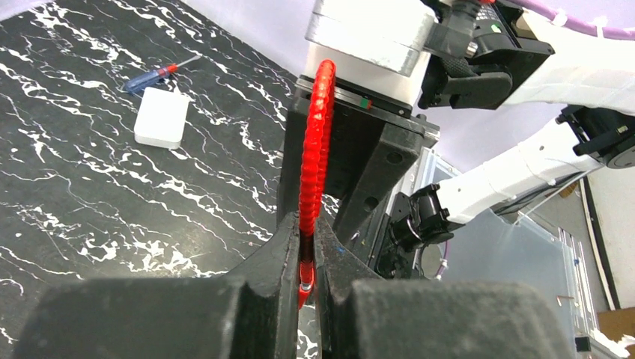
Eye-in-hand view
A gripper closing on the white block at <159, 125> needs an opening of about 7.2 cm.
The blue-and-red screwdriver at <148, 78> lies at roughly 56.8 cm from the camera.
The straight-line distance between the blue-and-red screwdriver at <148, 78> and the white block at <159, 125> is 11.3 cm.
